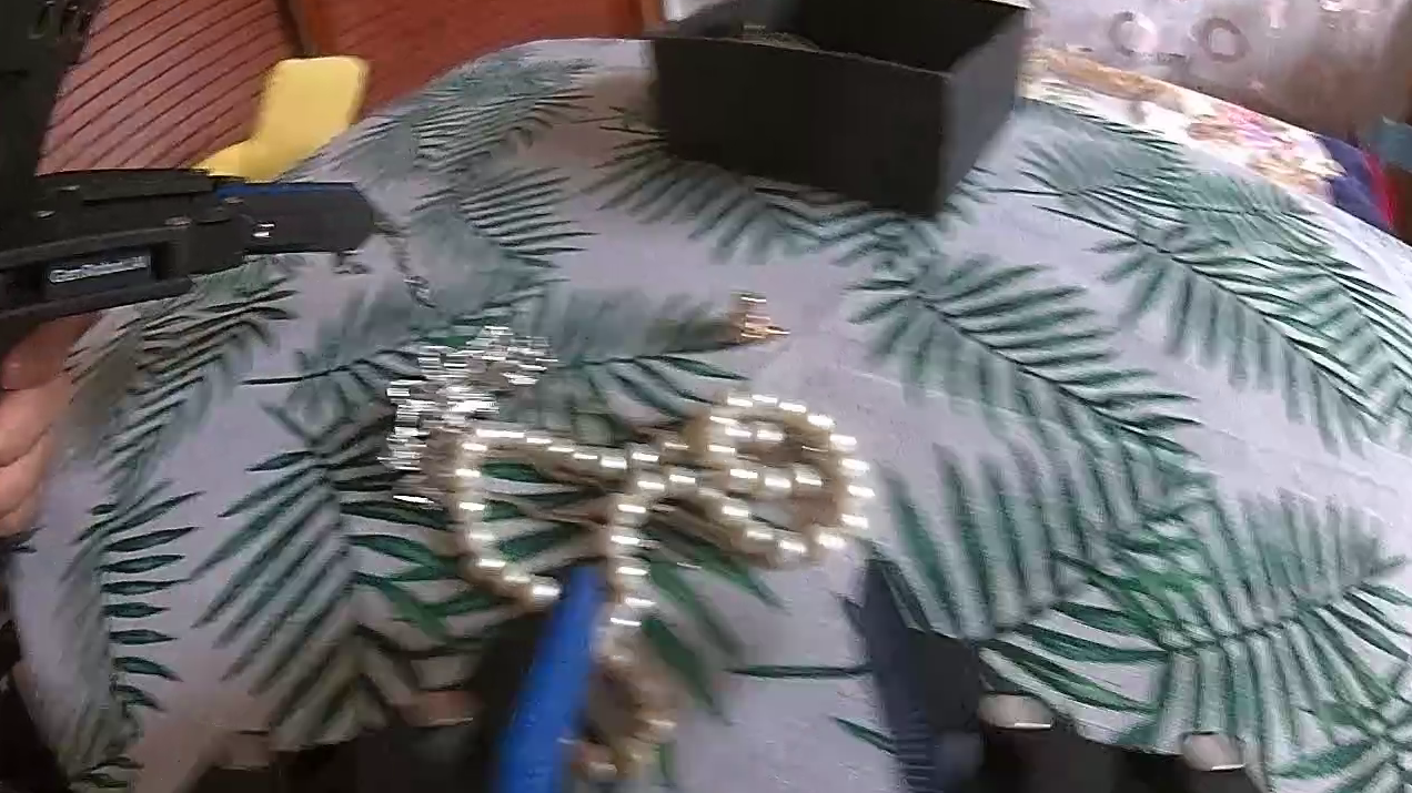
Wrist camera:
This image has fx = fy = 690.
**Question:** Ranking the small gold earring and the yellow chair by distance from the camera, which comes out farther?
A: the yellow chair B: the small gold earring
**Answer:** A

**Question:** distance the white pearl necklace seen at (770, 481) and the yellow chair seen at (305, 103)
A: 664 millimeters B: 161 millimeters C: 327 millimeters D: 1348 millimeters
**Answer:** A

